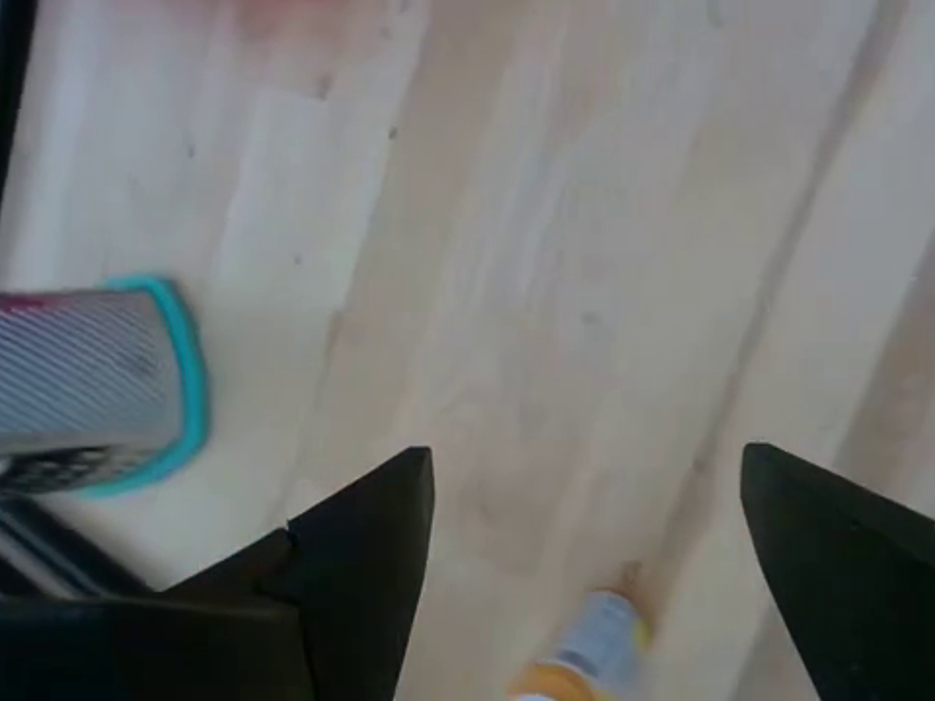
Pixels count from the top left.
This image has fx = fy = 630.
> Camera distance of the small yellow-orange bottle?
Around 23.2 centimeters.
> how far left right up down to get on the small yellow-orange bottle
Jog 1.3 centimeters right and 13.3 centimeters down.
